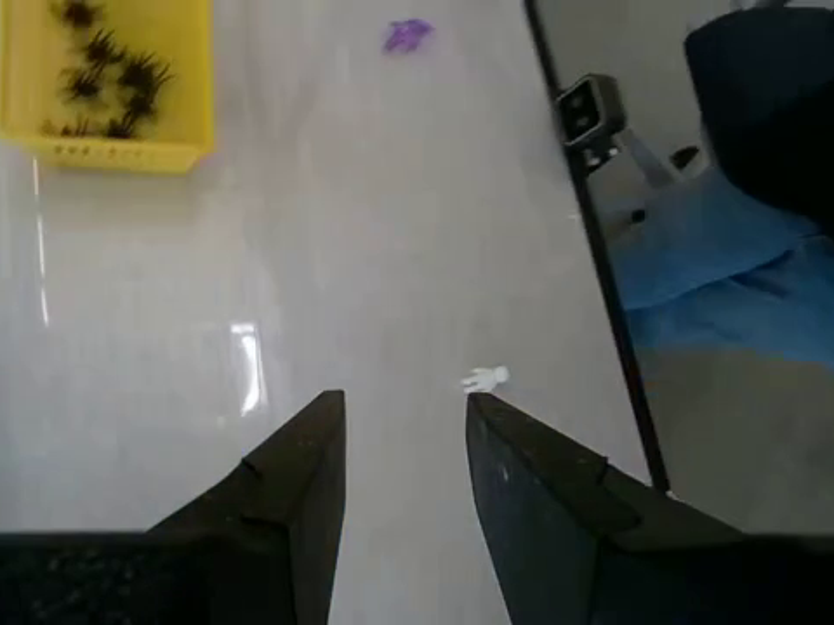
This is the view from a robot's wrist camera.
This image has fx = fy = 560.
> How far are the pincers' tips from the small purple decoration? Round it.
approximately 43 centimetres
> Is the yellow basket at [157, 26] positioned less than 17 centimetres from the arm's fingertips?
no
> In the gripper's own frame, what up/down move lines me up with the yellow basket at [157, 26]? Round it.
up 11 centimetres
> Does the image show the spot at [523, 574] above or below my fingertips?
below
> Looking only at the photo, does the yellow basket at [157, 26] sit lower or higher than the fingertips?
higher
